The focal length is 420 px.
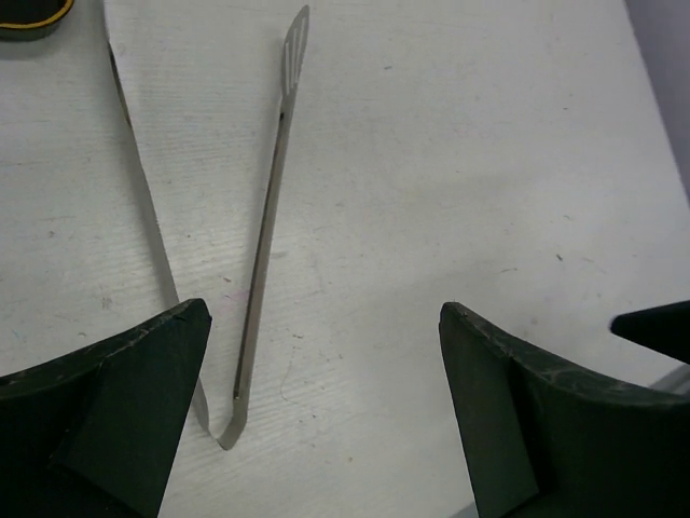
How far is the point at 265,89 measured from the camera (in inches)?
11.40

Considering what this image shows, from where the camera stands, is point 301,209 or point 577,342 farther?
point 577,342

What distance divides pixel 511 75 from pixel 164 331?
0.419 metres

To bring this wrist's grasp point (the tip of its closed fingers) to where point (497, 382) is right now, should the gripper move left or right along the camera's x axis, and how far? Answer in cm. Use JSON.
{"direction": "right", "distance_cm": 4.2}

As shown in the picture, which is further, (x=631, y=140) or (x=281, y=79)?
(x=631, y=140)

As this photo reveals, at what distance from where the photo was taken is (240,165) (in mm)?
273

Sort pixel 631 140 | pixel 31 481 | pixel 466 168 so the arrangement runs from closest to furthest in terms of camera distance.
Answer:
pixel 31 481 < pixel 466 168 < pixel 631 140

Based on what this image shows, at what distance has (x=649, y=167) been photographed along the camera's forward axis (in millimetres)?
497

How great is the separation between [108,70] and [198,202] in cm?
9.2

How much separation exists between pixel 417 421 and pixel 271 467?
0.359 ft

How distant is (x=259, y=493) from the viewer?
24.6 cm

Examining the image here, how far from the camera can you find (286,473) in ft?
0.835

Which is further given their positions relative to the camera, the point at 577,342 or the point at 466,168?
the point at 577,342

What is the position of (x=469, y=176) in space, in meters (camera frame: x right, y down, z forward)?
(0.114, -0.074, 0.363)

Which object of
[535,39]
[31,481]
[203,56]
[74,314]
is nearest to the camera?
[31,481]

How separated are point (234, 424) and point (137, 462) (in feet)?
0.502

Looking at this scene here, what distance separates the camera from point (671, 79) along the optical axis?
1.783 ft

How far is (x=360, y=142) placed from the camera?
0.318 m

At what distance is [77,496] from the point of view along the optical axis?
0.079 metres

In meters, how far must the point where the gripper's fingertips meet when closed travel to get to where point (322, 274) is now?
0.137

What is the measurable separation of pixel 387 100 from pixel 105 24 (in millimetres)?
199

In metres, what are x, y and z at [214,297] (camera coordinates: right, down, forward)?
(-0.073, 0.020, 0.252)

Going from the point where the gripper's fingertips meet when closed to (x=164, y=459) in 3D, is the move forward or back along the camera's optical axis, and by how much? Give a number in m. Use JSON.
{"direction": "back", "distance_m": 0.034}

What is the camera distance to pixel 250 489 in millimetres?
244

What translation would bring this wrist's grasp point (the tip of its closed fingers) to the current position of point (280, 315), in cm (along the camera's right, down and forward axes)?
(-3.0, 1.7, 11.9)

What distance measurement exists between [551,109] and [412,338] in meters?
0.294

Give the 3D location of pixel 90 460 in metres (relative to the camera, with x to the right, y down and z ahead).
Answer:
(-0.048, 0.038, 0.081)
